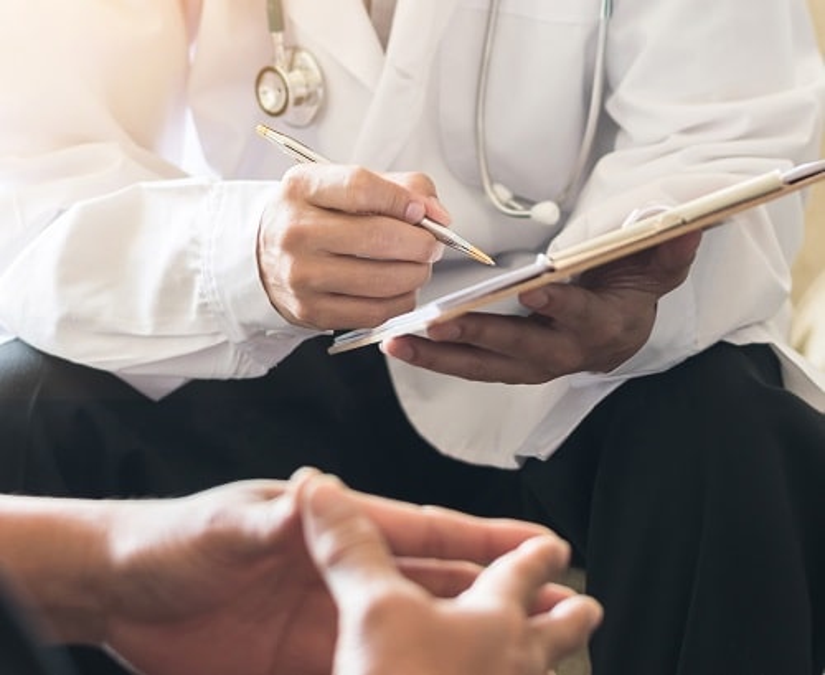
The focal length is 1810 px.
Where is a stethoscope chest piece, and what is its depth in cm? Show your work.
Location: (291, 88)
Edges: (291, 124), (292, 48)
Span in pixels = √((292 - 291)² + (124 - 48)²) = 76 px
Physical span ≈ 4.3 cm
Distance from the camera = focal length × physical span / span in pixels = 1810 × 4.3 / 76 = 102.4 cm
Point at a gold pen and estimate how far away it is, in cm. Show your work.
Location: (423, 223)
Edges: (258, 126), (494, 264)
Span in pixels = √((494 - 258)² + (264 - 126)²) = 273 px
Physical span ≈ 13.6 cm
Distance from the camera = focal length × physical span / span in pixels = 1810 × 13.6 / 273 = 90.2 cm
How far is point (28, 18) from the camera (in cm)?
103.7
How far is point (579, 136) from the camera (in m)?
1.057
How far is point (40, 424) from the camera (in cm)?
95.1
